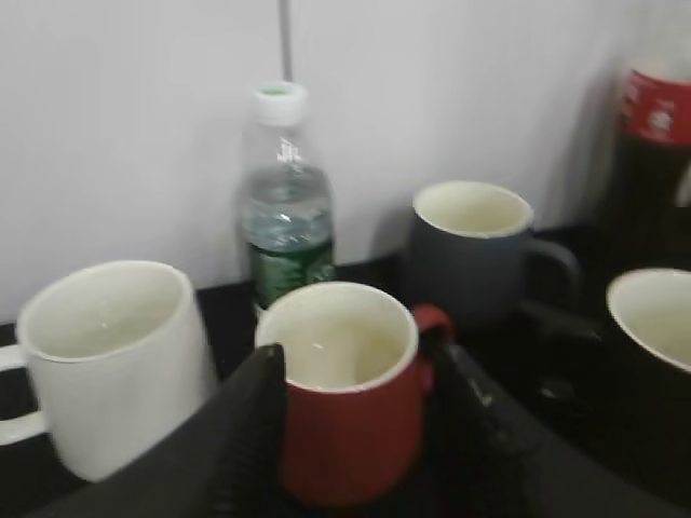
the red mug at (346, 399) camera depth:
21.9 cm
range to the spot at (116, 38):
29.8 cm
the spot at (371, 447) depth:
23.3 cm
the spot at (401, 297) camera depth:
37.6 cm
